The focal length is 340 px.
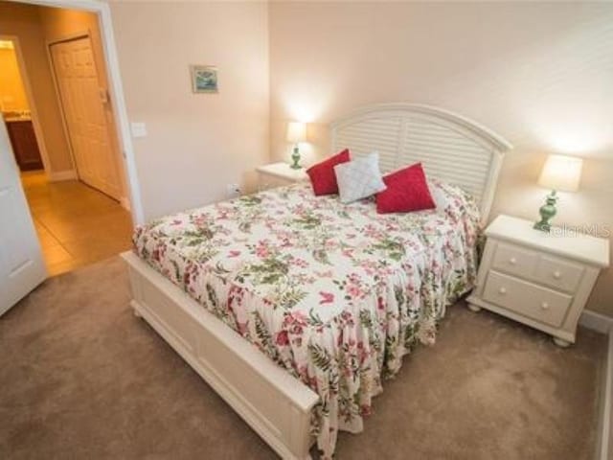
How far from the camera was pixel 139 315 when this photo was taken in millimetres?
2361

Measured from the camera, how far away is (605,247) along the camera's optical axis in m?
2.17

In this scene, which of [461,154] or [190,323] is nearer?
[190,323]

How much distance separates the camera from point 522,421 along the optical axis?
5.76 feet

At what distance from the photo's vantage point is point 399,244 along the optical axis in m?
1.98

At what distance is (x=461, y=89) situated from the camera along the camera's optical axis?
2.68 metres

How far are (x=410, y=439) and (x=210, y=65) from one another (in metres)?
3.53

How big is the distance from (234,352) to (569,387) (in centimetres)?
191

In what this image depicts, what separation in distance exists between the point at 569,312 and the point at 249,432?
2.05m

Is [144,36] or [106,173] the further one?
[106,173]

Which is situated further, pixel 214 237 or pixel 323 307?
pixel 214 237

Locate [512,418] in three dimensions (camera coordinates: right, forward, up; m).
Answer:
(1.06, 1.77, -0.97)

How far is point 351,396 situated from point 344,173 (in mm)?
1747

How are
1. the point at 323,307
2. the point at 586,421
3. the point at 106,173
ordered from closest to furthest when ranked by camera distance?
the point at 323,307, the point at 586,421, the point at 106,173

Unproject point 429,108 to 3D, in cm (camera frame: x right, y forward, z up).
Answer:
(101, 281, 99)

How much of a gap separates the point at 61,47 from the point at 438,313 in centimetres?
539

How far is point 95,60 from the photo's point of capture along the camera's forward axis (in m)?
3.85

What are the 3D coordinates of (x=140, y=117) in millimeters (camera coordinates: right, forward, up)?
(-1495, 3092, 1012)

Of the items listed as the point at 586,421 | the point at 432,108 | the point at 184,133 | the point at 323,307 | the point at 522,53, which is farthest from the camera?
the point at 184,133

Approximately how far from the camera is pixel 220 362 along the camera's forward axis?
1.72m

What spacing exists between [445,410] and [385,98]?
2.52 meters

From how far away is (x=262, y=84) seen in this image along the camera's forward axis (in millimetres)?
3979

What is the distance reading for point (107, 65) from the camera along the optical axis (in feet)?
9.21
